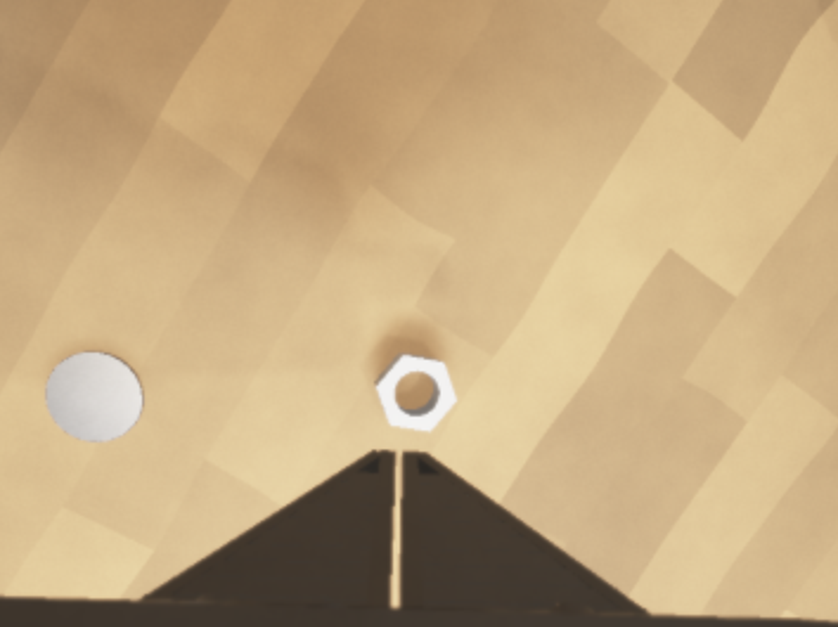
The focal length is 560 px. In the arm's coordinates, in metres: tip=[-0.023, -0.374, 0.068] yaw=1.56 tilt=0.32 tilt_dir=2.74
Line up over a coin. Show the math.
Coin: pixel (95, 396)
Spot straight below the gripper: (376, 411)
Gap right in the picture ≈ -0.075 m
Gap up in the picture ≈ 0.004 m
Picture right, in the arm's axes = (cos(yaw), sin(yaw)) = (cos(1.56), sin(1.56)) = (0.011, 1.000)
Picture up, in the arm's axes = (-sin(yaw), cos(yaw)) = (-1.000, 0.011)
Move = gap right × picture right + gap up × picture up = -0.075 × (0.011, 1.000) + 0.004 × (-1.000, 0.011) = (-0.005, -0.075) m
Target = tip + move = (-0.023, -0.374) + (-0.005, -0.075) = (-0.028, -0.449) m
Distance to move = √((-0.005)² + (-0.075)²) = 0.075 m
Lined up before the move (within 0.02 m)? 0.075 ≥ 0.02, so no
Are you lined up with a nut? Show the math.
Nut: pixel (429, 408)
Spot straight below the gripper: (376, 411)
Gap right in the picture ≈ 0.015 m
Gap up in the picture ≈ 0.002 m
Picture right, in the arm's axes = (cos(yaw), sin(yaw)) = (cos(1.56), sin(1.56)) = (0.011, 1.000)
Picture up, in the arm's axes = (-sin(yaw), cos(yaw)) = (-1.000, 0.011)
Move = gap right × picture right + gap up × picture up = 0.015 × (0.011, 1.000) + 0.002 × (-1.000, 0.011) = (-0.002, 0.015) m
Target = tip + move = (-0.023, -0.374) + (-0.002, 0.015) = (-0.025, -0.359) m
Distance to move = √((-0.002)² + 0.015²) = 0.015 m
Lined up (within 0.02 m)? 0.015 < 0.02, so yes
